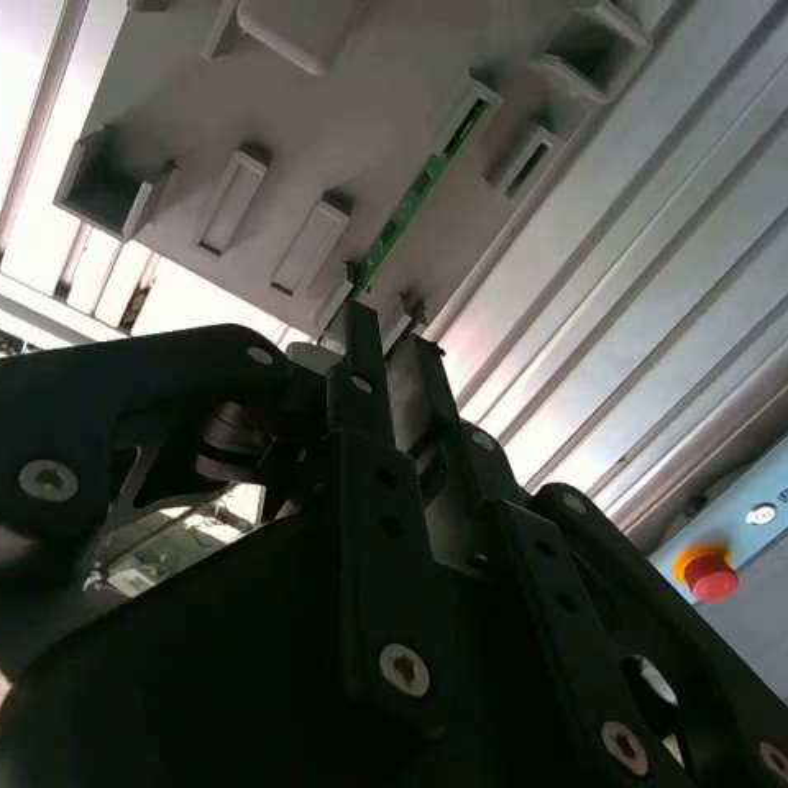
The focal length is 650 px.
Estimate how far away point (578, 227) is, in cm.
34.5
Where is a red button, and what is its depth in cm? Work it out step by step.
Location: (713, 581)
Edges: (701, 557), (722, 600)
Apparent size = sqrt((722 - 701)**2 + (600 - 557)**2) = 48 px
Physical size ~ 3.0 cm
Distance = focal length * physical size / apparent size = 650 * 3.0 / 48 = 40.6 cm
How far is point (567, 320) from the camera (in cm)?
37.3
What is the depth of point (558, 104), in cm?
30.9
